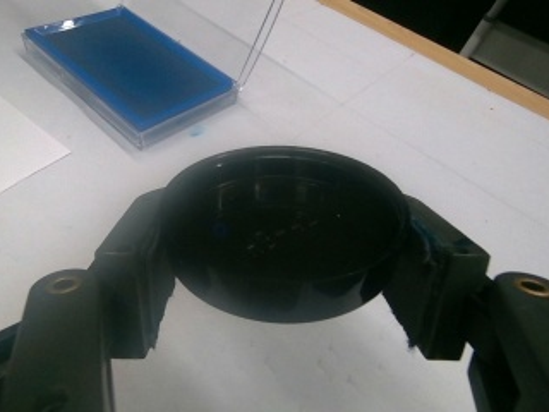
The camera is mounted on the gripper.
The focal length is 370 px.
**Question:** How far does the camera sit from pixel 368,191? No need to be exact.
**Answer:** ~11 cm.

**Question:** How far does the camera sit from pixel 259,199? No need to be exact.
**Answer:** ~12 cm.

**Question:** How far does the camera sit from pixel 376,278? No need to be exact.
**Answer:** ~8 cm.

**Question:** How far does the camera sit from pixel 105,143? No need to be exact.
**Answer:** ~22 cm.

**Question:** How far does the camera sit from pixel 67,28? No need to be exact.
**Answer:** ~26 cm.

